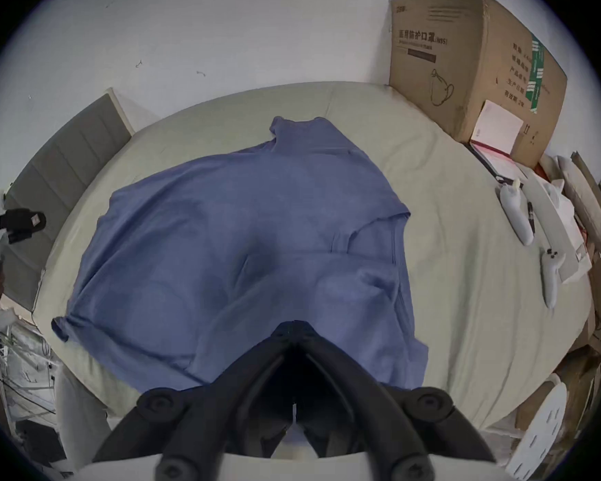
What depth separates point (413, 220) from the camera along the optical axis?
9.81 inches

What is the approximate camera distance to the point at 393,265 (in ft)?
0.679

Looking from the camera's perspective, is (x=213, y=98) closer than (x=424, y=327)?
No

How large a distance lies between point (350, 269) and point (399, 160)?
0.263 meters

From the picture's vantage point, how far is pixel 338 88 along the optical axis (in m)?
0.640

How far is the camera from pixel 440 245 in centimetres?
22.4

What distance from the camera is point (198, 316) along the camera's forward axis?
0.191m

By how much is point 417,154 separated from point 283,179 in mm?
288

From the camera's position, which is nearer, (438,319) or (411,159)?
(438,319)

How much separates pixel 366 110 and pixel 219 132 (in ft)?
1.414

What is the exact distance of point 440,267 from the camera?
0.682ft

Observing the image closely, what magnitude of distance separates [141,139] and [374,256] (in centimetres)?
107.4

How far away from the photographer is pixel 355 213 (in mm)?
250

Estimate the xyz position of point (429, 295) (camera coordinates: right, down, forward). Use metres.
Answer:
(0.151, 0.063, 0.192)

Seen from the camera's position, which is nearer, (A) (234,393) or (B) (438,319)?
(A) (234,393)

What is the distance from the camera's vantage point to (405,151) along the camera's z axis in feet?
1.126

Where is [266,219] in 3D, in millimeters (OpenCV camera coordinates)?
(-45, -28, 256)

